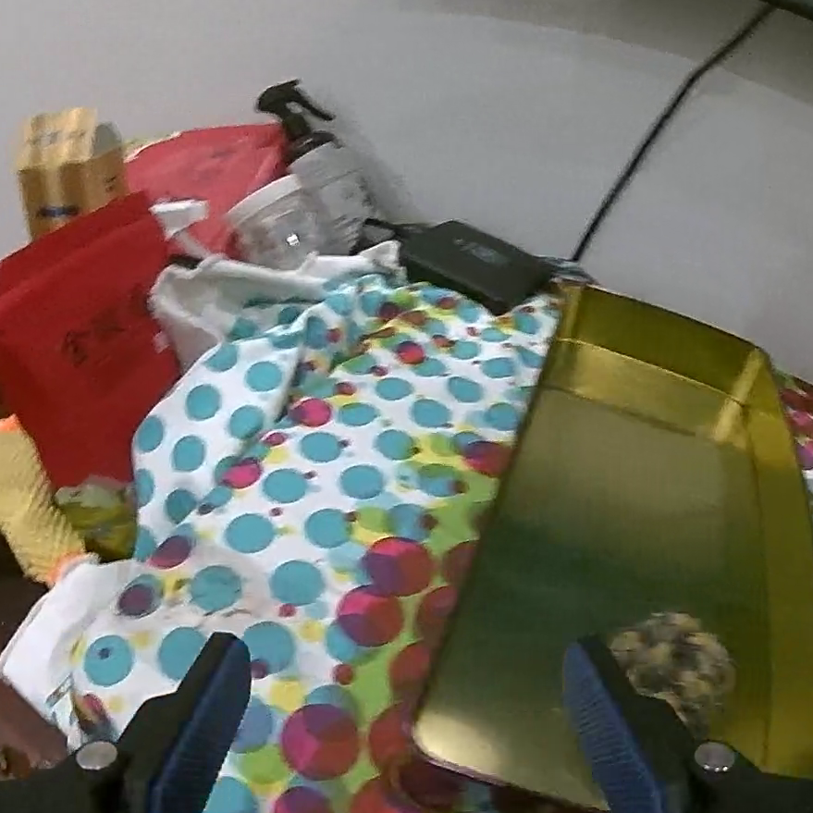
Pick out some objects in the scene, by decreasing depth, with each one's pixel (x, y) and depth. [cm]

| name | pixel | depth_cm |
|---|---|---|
| red gift bag | [219, 166] | 44.9 |
| spray bottle | [326, 168] | 44.2 |
| black power adapter | [496, 273] | 43.0 |
| clear plastic jar | [278, 226] | 40.3 |
| brown cardboard box | [69, 165] | 32.6 |
| brown fuzzy ball | [670, 657] | 16.8 |

